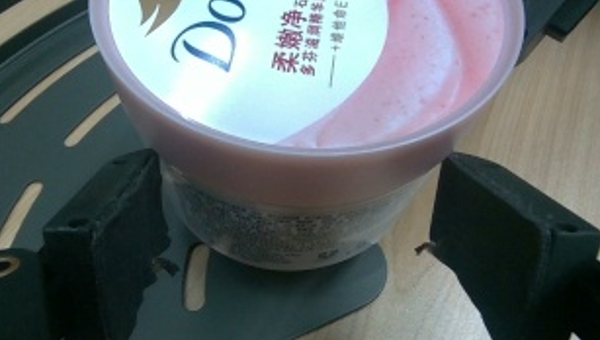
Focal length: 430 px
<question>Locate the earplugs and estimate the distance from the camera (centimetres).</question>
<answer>I can't find the earplugs in this picture.</answer>
<question>Any tub in view? Yes or no?</question>
<answer>Yes</answer>
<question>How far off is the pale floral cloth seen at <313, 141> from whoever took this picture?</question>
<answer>I don't see a pale floral cloth.</answer>
